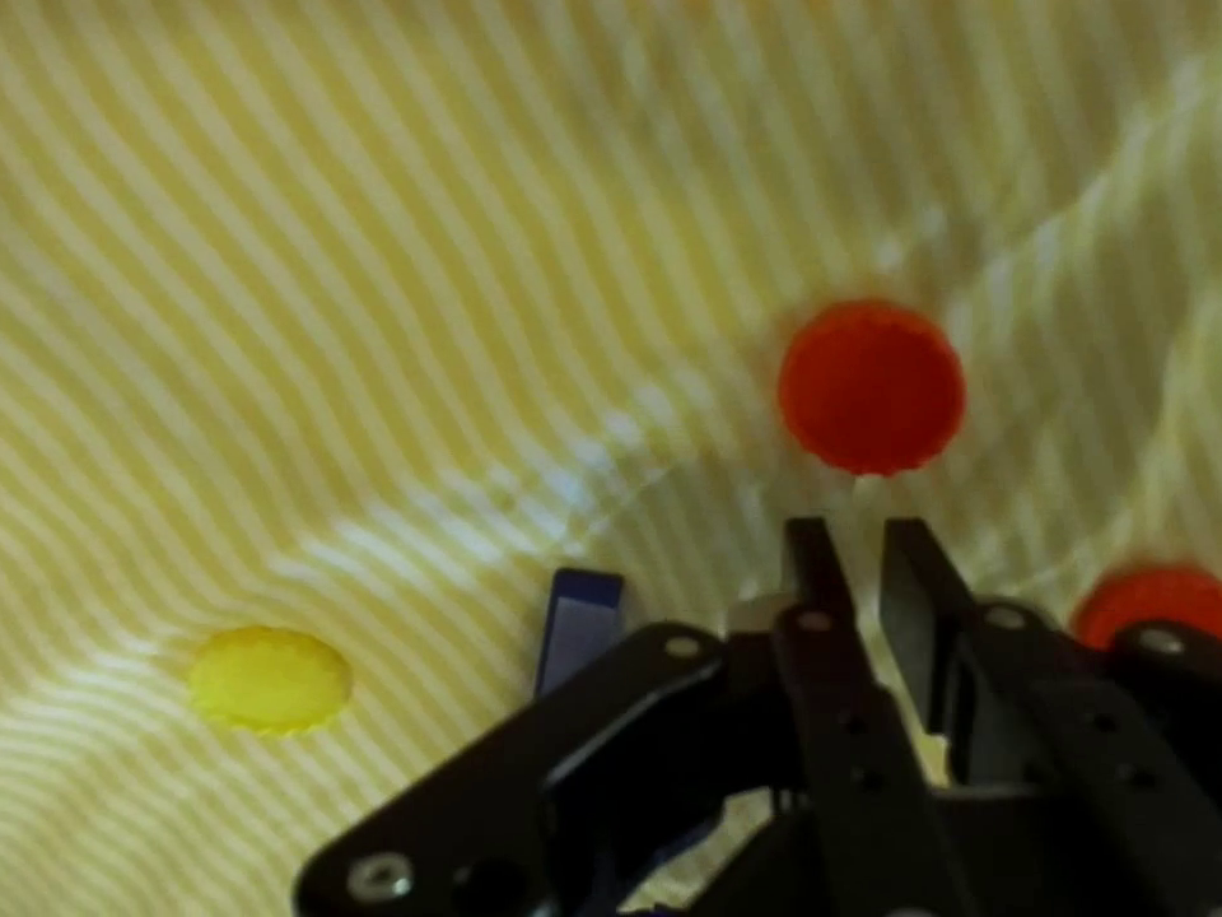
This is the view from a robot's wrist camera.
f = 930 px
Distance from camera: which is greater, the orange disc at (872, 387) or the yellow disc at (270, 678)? the yellow disc
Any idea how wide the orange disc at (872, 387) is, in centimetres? 3.2 cm
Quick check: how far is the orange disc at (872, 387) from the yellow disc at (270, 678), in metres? 0.141 m
